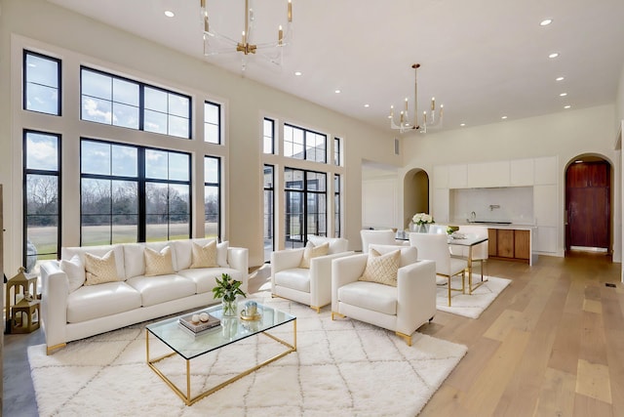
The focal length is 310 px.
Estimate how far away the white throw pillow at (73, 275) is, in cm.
311.1
